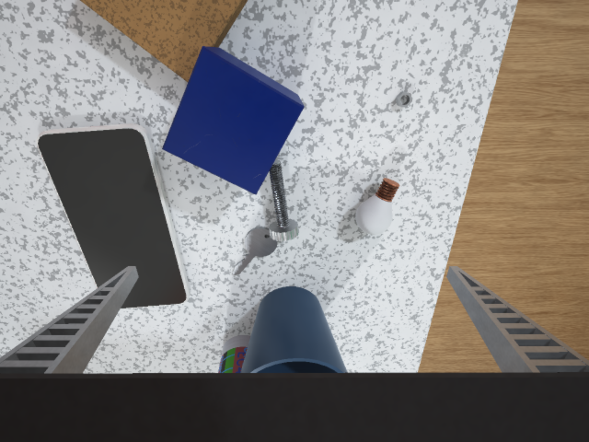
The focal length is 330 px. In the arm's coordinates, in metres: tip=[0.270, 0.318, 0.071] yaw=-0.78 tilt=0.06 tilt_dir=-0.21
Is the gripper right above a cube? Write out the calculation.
Cube: at (232, 120)
Going straight down, the gripper lands at: (283, 148)
Gap right in the image ≈ -0.029 m
Gap up in the image ≈ 0.032 m
Image right, in the arm's axes = (cos(yaw), sin(yaw)) = (cos(-0.78), sin(-0.78)) = (0.711, -0.703)
Image up, in the arm's axes = (-sin(yaw), cos(yaw)) = (0.703, 0.711)
Move = gap right · image right + gap up · image up = -0.029 · (0.711, -0.703) + 0.032 · (0.703, 0.711) = (0.002, 0.043) m
New position = tip + move = (0.270, 0.318) + (0.002, 0.043) = (0.272, 0.361) m
Distance to move = √(0.002² + 0.043²) = 0.043 m
Lined up (within 0.02 m)? 0.043 ≥ 0.02, so no
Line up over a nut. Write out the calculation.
Nut: at (408, 98)
Going straight down, the gripper lands at: (283, 148)
Gap right in the image ≈ 0.089 m
Gap up in the image ≈ 0.036 m
Image right, in the arm's axes = (cos(yaw), sin(yaw)) = (cos(-0.78), sin(-0.78)) = (0.711, -0.703)
Image up, in the arm's axes = (-sin(yaw), cos(yaw)) = (0.703, 0.711)
Move = gap right · image right + gap up · image up = 0.089 · (0.711, -0.703) + 0.036 · (0.703, 0.711) = (0.089, -0.037) m
New position = tip + move = (0.270, 0.318) + (0.089, -0.037) = (0.359, 0.281) m
Distance to move = √(0.089² + (-0.037)²) = 0.096 m
Already lined up (within 0.02 m)? 0.096 ≥ 0.02, so no
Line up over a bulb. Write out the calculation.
Bulb: at (377, 209)
Going straight down, the gripper lands at: (283, 148)
Gap right in the image ≈ 0.070 m
Gap up in the image ≈ -0.041 m
Image right, in the arm's axes = (cos(yaw), sin(yaw)) = (cos(-0.78), sin(-0.78)) = (0.711, -0.703)
Image up, in the arm's axes = (-sin(yaw), cos(yaw)) = (0.703, 0.711)
Move = gap right · image right + gap up · image up = 0.070 · (0.711, -0.703) + (-0.041) · (0.703, 0.711) = (0.021, -0.078) m
New position = tip + move = (0.270, 0.318) + (0.021, -0.078) = (0.291, 0.240) m
Distance to move = √(0.021² + (-0.078)²) = 0.081 m
Already lined up (within 0.02 m)? 0.081 ≥ 0.02, so no
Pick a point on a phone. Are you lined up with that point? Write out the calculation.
Phone: at (118, 208)
Going straight down, the gripper lands at: (283, 148)
Gap right in the image ≈ -0.129 m
Gap up in the image ≈ -0.043 m
Image right, in the arm's axes = (cos(yaw), sin(yaw)) = (cos(-0.78), sin(-0.78)) = (0.711, -0.703)
Image up, in the arm's axes = (-sin(yaw), cos(yaw)) = (0.703, 0.711)
Move = gap right · image right + gap up · image up = -0.129 · (0.711, -0.703) + (-0.043) · (0.703, 0.711) = (-0.122, 0.060) m
New position = tip + move = (0.270, 0.318) + (-0.122, 0.060) = (0.148, 0.378) m
Distance to move = √((-0.122)² + 0.060²) = 0.136 m
Lined up (within 0.02 m)? 0.136 ≥ 0.02, so no
